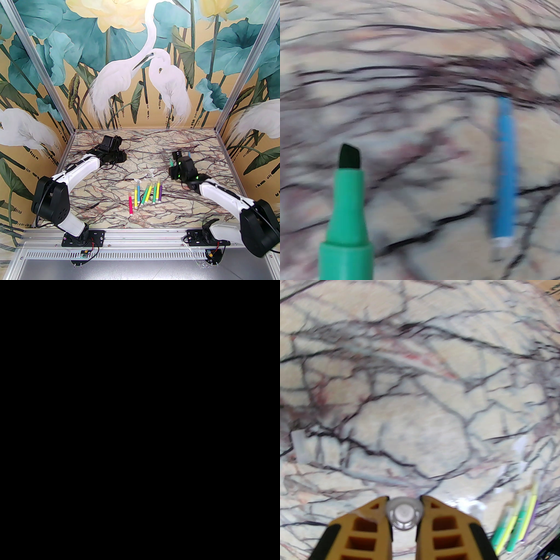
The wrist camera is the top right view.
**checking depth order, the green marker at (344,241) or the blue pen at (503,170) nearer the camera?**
the green marker

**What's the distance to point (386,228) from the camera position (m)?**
approx. 0.185 m

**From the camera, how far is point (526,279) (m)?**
approx. 0.176 m

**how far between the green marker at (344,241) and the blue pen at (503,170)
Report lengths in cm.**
approx. 15.7 cm

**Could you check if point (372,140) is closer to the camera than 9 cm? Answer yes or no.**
no

